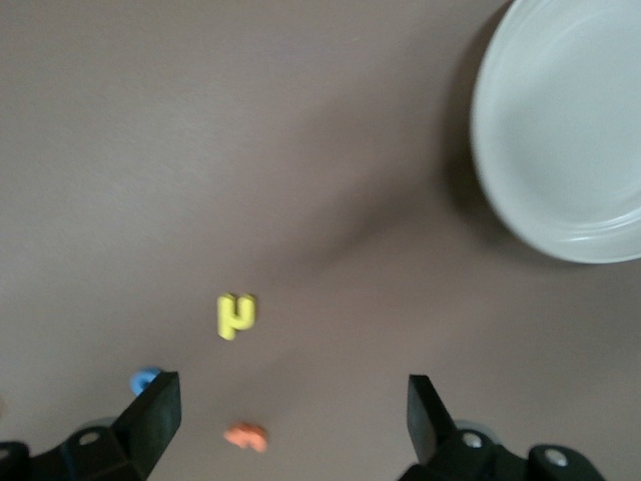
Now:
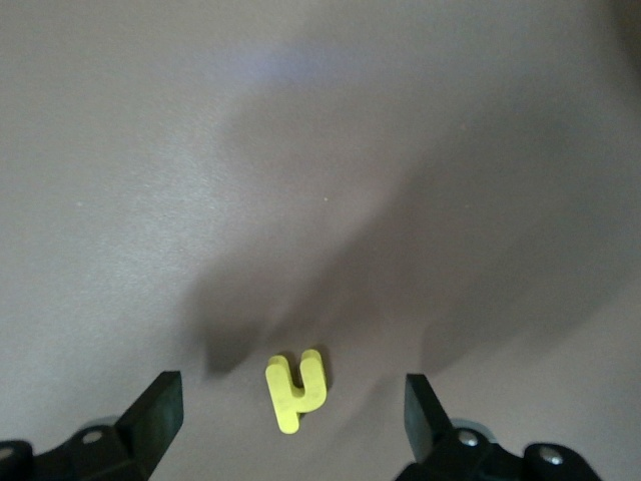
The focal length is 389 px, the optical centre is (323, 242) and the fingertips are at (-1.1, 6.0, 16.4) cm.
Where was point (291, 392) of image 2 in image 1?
[231, 316]
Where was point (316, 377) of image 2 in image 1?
[249, 312]
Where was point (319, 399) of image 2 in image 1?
[249, 324]
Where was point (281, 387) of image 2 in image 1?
[225, 311]
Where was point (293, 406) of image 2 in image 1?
[231, 323]
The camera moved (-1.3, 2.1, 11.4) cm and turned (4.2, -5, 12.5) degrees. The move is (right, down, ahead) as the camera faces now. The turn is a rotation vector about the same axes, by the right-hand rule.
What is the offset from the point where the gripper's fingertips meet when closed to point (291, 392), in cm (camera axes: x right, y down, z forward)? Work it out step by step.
Match in image 1: (231, 316)
Lens distortion: small
Without the rotation = (231, 316) rotated by (-4.2, 5, -12.5) degrees = (286, 359)
Disparity in y = 359 - 392 = -33 px
Pixels from centre = 359 - 242 = 117 px
Depth = (focal length · move down - pixels from centre · move ahead) / disparity = (389 · 2.1 - 117 · 11.4) / (-33) = (816.9 - 1333.8) / (-33) = -516.9 / (-33) = 15.7 cm
Right of the camera = (x - centre x) · depth / focal length = (291 - 323) · 15.7 / 389 = -1.3 cm
Down from the camera = (y - centre y) · depth / focal length = (392 - 242) · 15.7 / 389 = 6.1 cm
From the fingertips = (right, down, depth) - fingertips = (-1.3, 6.1, 15.7) - (-1.1, 6.0, 16.4) = (-0.2, 0.1, -0.7) cm
Would the fingertips close on that exact spot? yes
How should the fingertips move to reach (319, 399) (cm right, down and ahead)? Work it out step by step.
Match in image 1: (249, 324)
Lens distortion: small
Without the rotation = (249, 324) rotated by (-4.2, 5, -12.5) degrees = (305, 364)
Disparity in y = 364 - 399 = -35 px
Pixels from centre = 364 - 242 = 122 px
Depth = (focal length · move down - pixels from centre · move ahead) / disparity = (389 · 2.1 - 122 · 11.4) / (-35) = (816.9 - 1390.8) / (-35) = -573.9 / (-35) = 16.4 cm
Right of the camera = (x - centre x) · depth / focal length = (319 - 323) · 16.4 / 389 = -0.2 cm
Down from the camera = (y - centre y) · depth / focal length = (399 - 242) · 16.4 / 389 = 6.6 cm
From the fingertips = (right, down, depth) - fingertips = (-0.2, 6.6, 16.4) - (-1.1, 6.0, 16.4) = (0.9, 0.6, 0.0) cm
Would the fingertips close on that exact spot? yes
